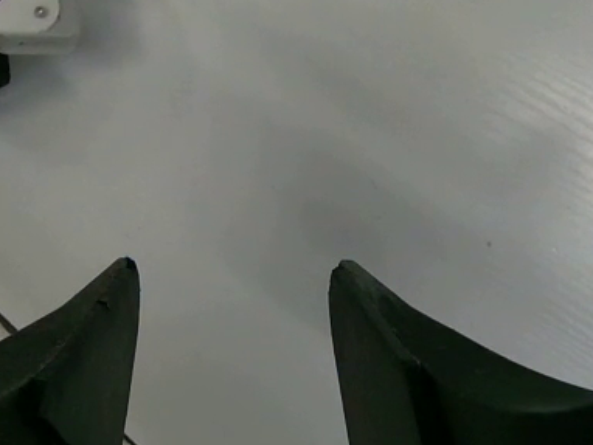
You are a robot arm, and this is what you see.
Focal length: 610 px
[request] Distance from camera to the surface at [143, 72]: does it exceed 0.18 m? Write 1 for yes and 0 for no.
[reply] 1
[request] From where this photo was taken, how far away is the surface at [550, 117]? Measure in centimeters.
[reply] That's 29.4 cm.
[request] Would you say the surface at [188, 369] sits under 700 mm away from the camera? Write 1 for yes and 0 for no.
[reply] 1
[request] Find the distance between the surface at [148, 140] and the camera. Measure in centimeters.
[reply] The depth is 37.5 cm.
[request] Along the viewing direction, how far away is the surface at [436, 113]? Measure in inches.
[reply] It's roughly 12.3 in from the lens.
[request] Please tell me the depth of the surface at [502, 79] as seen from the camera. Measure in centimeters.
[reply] Maybe 29.9 cm.
